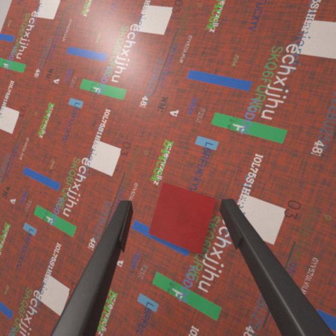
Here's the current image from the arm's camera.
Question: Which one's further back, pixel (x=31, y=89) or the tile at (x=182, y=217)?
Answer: Probably pixel (x=31, y=89).

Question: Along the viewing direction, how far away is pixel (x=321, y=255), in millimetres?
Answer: It's 205mm away.

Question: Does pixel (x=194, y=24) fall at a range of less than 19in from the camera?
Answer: yes

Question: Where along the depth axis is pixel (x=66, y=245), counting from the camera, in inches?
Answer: Pixel (x=66, y=245) sits about 11.7in away.

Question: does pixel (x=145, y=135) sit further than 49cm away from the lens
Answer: no

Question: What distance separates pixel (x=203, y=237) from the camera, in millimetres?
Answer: Depth: 233mm.

